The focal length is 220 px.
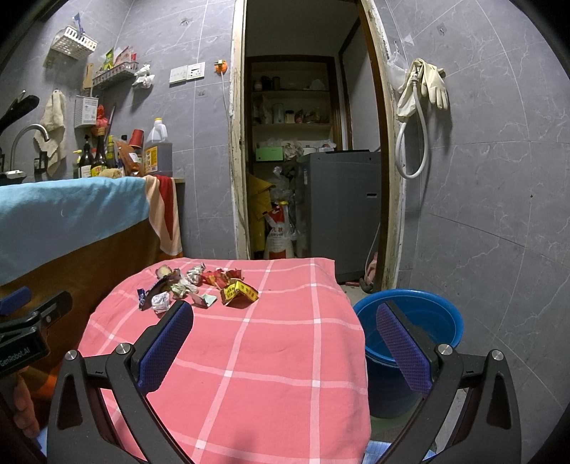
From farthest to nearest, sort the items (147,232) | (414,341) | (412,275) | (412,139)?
(412,275)
(412,139)
(147,232)
(414,341)

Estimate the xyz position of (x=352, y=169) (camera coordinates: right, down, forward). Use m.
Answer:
(0.418, -0.411, 1.220)

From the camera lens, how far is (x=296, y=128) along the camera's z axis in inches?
78.15

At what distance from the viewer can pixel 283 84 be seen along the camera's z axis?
185.3cm

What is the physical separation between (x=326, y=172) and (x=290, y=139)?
3.353 feet

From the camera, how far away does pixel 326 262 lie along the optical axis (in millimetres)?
537

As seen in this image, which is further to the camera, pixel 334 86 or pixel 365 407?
pixel 334 86

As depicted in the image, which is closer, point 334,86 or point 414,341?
point 414,341

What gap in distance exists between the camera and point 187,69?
69.7 cm

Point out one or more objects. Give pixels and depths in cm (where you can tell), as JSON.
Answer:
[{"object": "grey appliance", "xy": [338, 211], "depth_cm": 127.1}, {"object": "blue bucket", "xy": [410, 321]}, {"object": "yellow-red packet", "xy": [239, 293]}]

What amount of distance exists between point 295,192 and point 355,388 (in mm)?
1612

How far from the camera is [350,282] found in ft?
4.60

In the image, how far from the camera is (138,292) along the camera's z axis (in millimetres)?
326

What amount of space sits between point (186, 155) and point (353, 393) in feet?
3.10

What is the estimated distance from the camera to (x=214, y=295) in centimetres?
40.2

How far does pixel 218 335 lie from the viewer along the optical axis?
280 mm

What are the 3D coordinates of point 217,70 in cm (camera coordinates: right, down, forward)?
(-28.1, -72.3, 71.0)

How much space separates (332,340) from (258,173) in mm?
1871
